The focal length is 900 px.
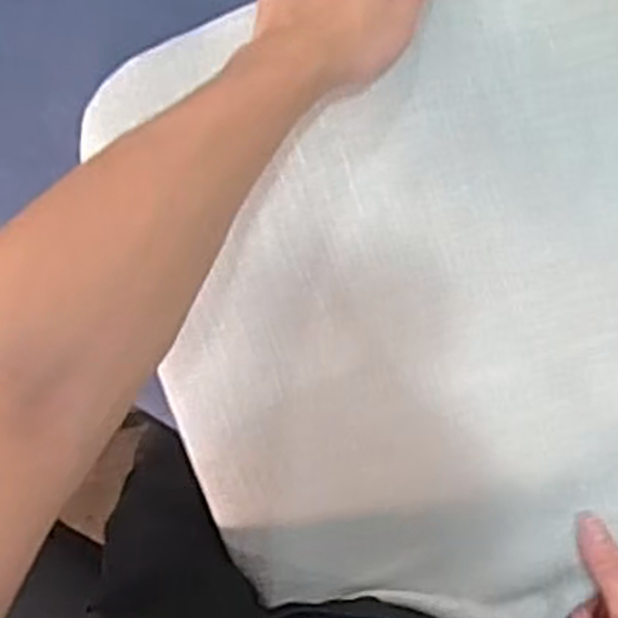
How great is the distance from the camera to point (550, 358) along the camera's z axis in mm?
576

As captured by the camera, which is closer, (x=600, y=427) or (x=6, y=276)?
(x=6, y=276)

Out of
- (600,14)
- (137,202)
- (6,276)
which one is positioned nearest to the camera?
(6,276)

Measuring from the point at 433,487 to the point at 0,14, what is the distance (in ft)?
1.463

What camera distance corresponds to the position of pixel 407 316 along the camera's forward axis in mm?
574

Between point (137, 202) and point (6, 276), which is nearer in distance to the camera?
point (6, 276)

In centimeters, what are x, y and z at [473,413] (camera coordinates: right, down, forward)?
(10.7, 6.8, 58.0)

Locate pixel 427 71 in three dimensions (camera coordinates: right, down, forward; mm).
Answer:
(75, -150, 555)

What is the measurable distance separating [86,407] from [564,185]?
35.3 centimetres

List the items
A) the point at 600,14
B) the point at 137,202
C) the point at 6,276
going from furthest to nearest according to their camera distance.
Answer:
the point at 600,14 > the point at 137,202 > the point at 6,276

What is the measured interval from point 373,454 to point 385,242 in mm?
136

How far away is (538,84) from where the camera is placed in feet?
1.815

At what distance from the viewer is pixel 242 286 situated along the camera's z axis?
581 mm

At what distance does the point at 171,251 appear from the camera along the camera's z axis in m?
0.380

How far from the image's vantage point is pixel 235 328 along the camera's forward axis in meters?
0.583

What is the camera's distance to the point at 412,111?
0.559 meters

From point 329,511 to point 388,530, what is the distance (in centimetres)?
3.9

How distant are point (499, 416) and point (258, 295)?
17.4 cm

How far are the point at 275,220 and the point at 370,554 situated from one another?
22.2 centimetres

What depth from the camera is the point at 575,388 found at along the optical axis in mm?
576

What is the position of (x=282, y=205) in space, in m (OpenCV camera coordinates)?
(-0.016, -0.066, 0.572)

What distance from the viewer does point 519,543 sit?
0.579m

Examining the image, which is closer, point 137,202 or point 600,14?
point 137,202
